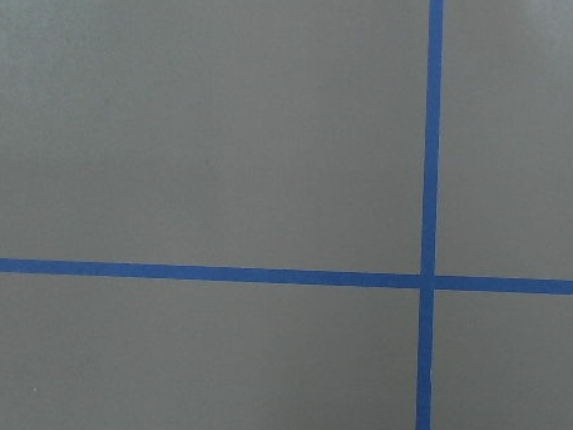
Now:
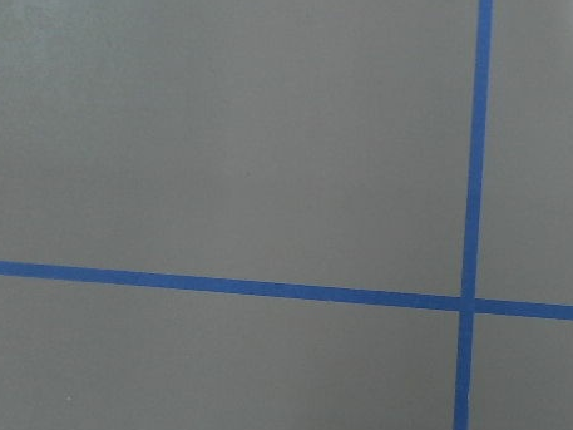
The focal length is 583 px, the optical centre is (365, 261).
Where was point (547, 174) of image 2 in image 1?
[501, 151]
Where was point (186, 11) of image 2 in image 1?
[142, 6]
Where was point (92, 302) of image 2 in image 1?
[56, 294]
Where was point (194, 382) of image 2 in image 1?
[159, 369]
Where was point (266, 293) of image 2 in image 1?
[228, 278]
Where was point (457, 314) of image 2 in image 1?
[417, 291]
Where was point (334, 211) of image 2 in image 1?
[292, 194]
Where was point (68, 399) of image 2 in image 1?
[35, 390]
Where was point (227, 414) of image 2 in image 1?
[192, 399]
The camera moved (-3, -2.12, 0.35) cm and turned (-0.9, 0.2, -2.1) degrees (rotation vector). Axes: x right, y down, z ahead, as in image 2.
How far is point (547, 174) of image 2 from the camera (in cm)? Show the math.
Same point in image 1: (501, 151)
Lens distortion: small
With the camera's turn undone = (501, 151) rotated by (0.9, -0.2, 2.1) degrees = (503, 147)
Disparity in x = 503 − 547 = -44 px
Pixels from centre = 503 − 365 = 138 px
Depth = (focal length × move right − pixels from centre × move ahead) ÷ disparity = (583 × (-3) − 138 × 0.35) ÷ (-44) = (-1749 − 48.3) ÷ (-44) = -1797.3 ÷ (-44) = 40.8 cm
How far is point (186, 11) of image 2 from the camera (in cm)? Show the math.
Same point in image 1: (142, 6)
Lens distortion: small
With the camera's turn undone = (142, 6) rotated by (0.9, -0.2, 2.1) degrees = (148, -13)
Disparity in x = 148 − 186 = -38 px
Pixels from centre = 148 − 365 = -217 px
Depth = (focal length × move right − pixels from centre × move ahead) ÷ disparity = (583 × (-3) − (-217) × 0.35) ÷ (-38) = (-1749 − (-75.95)) ÷ (-38) = -1673.05 ÷ (-38) = 44.0 cm
